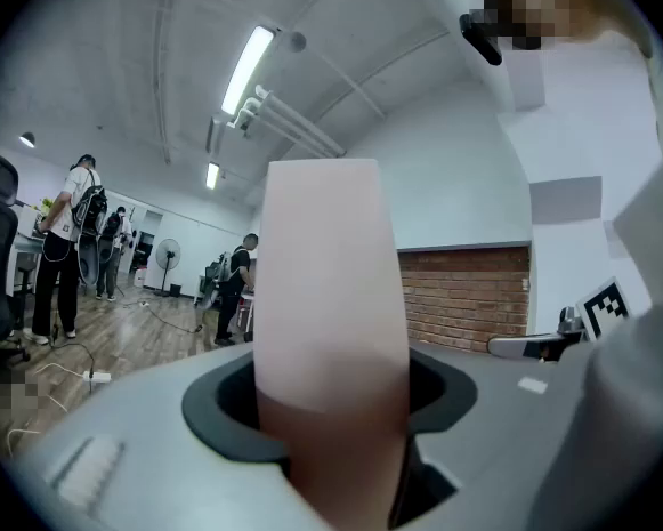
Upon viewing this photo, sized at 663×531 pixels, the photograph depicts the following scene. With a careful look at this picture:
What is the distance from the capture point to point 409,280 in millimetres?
1216

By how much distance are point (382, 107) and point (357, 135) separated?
19.31 inches

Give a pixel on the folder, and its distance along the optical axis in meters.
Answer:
[328, 310], 0.075 meters

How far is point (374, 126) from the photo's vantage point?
67.15 inches

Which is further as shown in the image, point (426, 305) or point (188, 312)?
point (188, 312)

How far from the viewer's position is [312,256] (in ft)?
0.261

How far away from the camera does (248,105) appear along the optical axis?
137.3 cm

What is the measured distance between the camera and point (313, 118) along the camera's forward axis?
1.887 meters

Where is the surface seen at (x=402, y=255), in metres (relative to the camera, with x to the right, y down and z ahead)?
(0.564, -0.079, 1.306)

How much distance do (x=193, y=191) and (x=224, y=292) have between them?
3852 mm

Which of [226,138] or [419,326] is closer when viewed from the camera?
[419,326]

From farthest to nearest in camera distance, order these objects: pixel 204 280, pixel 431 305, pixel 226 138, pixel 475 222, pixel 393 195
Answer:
pixel 204 280, pixel 226 138, pixel 393 195, pixel 431 305, pixel 475 222

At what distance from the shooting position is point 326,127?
199.5 centimetres

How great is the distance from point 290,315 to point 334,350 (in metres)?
0.025

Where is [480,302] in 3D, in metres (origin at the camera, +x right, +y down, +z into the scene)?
(0.887, 0.231, 0.824)

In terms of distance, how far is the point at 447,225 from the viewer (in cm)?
94.7

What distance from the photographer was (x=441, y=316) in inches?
38.80

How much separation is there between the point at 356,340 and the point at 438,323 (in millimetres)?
1193
